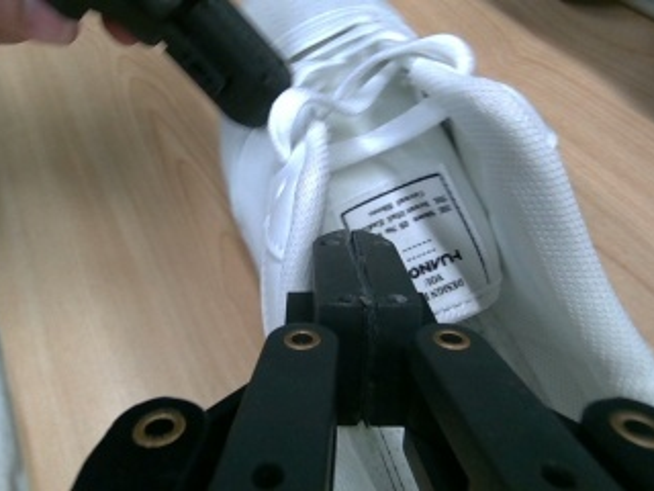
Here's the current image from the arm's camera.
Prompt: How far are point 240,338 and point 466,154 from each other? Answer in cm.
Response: ~12 cm

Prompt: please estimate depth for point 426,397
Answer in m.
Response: ~0.07 m

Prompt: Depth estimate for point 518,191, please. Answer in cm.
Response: ~10 cm

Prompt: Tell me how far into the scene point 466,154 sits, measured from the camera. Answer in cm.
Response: ~12 cm

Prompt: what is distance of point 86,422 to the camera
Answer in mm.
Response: ~192 mm

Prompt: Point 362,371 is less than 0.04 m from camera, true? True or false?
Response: false

